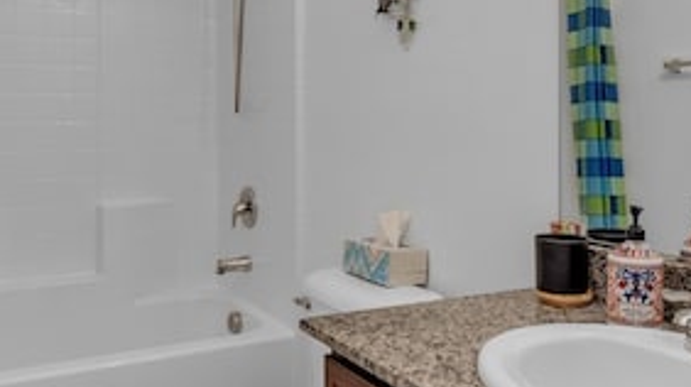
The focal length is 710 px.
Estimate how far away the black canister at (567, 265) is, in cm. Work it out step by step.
Endpoints: (563, 233), (563, 306)
Real size ≈ 12.8 cm
Apparent size = 306 - 233 = 73 px
Depth = focal length * real size / apparent size = 710 * 12.8 / 73 = 124.5 cm
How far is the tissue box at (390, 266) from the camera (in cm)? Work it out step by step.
Endpoints: (342, 256), (429, 272)
Real size ≈ 21.5 cm
Apparent size = sqrt((429 - 342)^2 + (272 - 256)^2) = 88 px
Depth = focal length * real size / apparent size = 710 * 21.5 / 88 = 173.5 cm
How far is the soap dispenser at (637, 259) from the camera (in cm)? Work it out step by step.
Endpoints: (634, 205), (633, 325)
Real size ≈ 18.6 cm
Apparent size = sqrt((634 - 633)^2 + (325 - 205)^2) = 120 px
Depth = focal length * real size / apparent size = 710 * 18.6 / 120 = 110.1 cm
